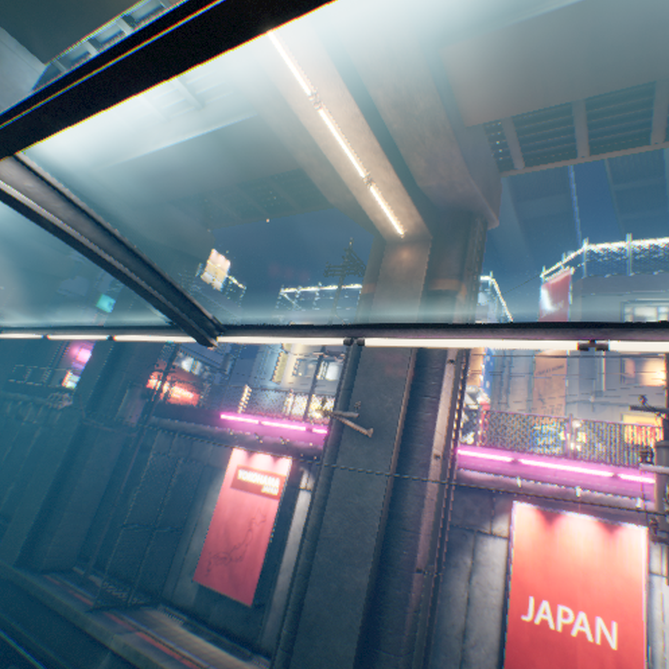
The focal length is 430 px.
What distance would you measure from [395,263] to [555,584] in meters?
9.01

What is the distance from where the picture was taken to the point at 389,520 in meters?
10.2

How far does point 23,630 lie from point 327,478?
11.0 meters

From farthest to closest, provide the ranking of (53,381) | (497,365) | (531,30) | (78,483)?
(53,381)
(497,365)
(78,483)
(531,30)

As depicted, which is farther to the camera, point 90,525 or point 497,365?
point 497,365

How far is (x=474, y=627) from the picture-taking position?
1041 cm

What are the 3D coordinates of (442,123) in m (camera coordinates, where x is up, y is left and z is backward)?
(4.80, -2.46, -9.62)

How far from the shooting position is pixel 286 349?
35.7 meters

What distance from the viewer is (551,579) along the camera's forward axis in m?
9.47

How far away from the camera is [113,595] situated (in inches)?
608

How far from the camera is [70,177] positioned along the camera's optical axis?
53.3 feet

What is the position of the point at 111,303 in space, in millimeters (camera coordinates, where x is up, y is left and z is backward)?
(2592, 18483, -36680)

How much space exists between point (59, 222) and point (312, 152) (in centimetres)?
840

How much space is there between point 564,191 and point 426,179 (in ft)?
99.0

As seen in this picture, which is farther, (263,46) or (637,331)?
(263,46)

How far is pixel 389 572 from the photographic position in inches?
383

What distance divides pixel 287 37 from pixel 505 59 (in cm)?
452

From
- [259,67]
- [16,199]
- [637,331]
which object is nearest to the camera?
[637,331]

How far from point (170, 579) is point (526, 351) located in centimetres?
2486

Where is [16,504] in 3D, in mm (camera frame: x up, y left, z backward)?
(-8608, 16069, -22730)

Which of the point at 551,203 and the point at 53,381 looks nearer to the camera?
the point at 53,381

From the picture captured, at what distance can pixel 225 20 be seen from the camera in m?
2.04

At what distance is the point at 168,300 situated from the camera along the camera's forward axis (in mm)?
5416
